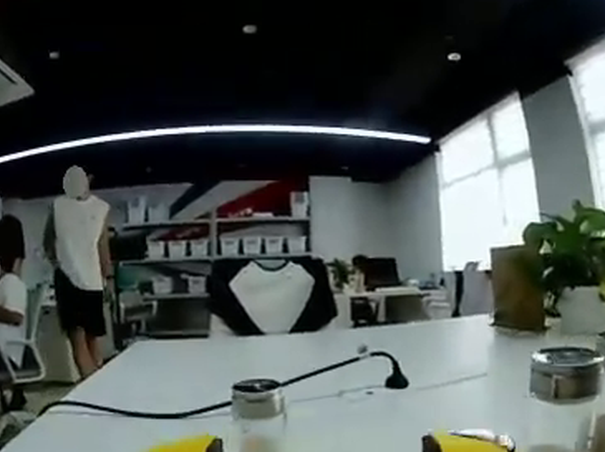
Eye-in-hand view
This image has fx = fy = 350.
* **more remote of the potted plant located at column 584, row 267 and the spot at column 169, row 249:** spot at column 169, row 249
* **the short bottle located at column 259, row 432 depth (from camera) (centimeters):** 24
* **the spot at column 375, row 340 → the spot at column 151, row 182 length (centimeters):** 474
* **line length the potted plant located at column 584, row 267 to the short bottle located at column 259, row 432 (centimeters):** 88
